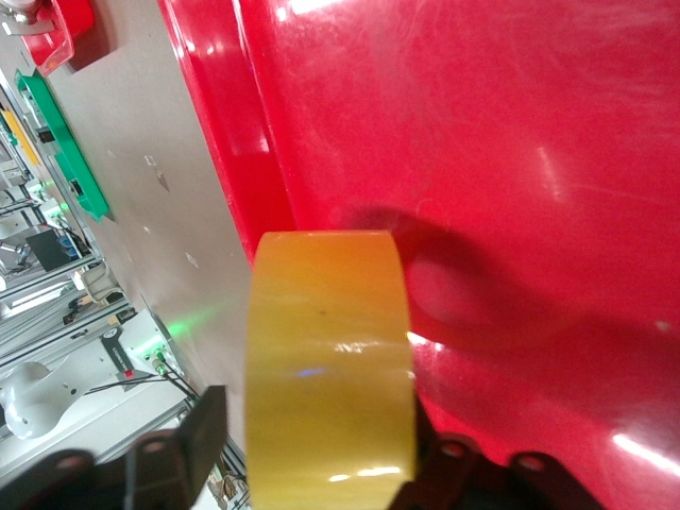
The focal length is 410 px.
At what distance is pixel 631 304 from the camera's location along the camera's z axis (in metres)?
0.118

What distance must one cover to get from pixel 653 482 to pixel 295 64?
21.4cm

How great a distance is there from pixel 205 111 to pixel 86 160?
795mm

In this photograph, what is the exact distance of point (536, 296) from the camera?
0.468ft

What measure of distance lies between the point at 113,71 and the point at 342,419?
1.447 feet

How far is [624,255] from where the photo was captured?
0.373ft

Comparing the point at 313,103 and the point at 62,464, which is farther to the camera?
the point at 313,103

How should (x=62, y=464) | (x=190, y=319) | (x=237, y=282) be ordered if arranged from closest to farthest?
(x=62, y=464) → (x=237, y=282) → (x=190, y=319)

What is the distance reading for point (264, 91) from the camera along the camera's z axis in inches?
8.50

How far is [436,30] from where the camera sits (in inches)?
4.98

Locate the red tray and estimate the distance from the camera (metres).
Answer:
[531,158], 0.122 metres

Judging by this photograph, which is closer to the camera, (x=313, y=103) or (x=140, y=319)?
(x=313, y=103)

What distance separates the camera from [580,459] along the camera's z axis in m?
0.161

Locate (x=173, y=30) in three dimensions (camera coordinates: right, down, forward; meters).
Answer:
(-0.082, -0.110, 0.198)

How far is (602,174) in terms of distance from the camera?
0.109 meters

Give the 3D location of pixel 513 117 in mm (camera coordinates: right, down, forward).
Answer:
(50, -41, 120)

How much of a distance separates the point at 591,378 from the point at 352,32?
0.151 metres

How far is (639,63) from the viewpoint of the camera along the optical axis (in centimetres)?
9.2
